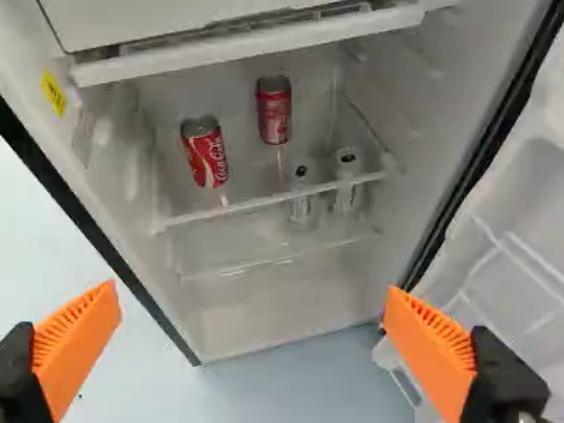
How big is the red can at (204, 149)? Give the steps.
Real size ≈ 10.9 cm
Edges: (196, 117), (214, 187)
Size in pixels = sqrt((214 - 196)^2 + (187 - 117)^2) = 72 px
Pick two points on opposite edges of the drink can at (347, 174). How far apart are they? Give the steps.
Real size ≈ 12.7 cm
Edges: (347, 147), (347, 215)
Size in pixels = 215 - 147 = 68 px
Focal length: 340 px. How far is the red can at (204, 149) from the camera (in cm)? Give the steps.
Depth = focal length * real size / size in pixels = 340 * 10.9 / 72 = 51.5 cm
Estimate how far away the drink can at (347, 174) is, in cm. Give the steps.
Depth = focal length * real size / size in pixels = 340 * 12.7 / 68 = 63.5 cm
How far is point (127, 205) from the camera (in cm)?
41.5
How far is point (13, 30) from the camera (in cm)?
23.6
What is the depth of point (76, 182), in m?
0.31
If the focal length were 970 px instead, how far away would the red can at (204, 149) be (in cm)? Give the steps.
Depth = focal length * real size / size in pixels = 970 * 10.9 / 72 = 146.8 cm
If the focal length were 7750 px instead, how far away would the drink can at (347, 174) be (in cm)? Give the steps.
Depth = focal length * real size / size in pixels = 7750 * 12.7 / 68 = 1447.4 cm
